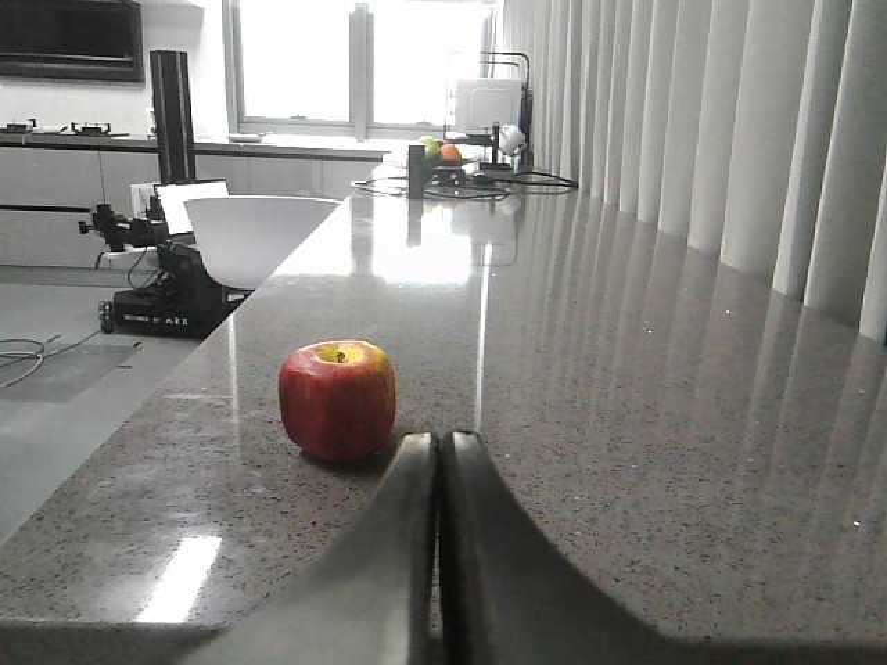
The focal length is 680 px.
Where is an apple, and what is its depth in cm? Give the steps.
Location: (337, 395)
Endpoints: (337, 341), (337, 460)
Size in the image = 460 - 341 = 119 px
Actual size ~ 7.5 cm
Distance = focal length * actual size / size in the image = 680 * 7.5 / 119 = 42.9 cm
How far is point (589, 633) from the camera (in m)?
0.07
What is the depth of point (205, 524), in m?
0.36
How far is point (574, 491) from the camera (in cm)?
40.4
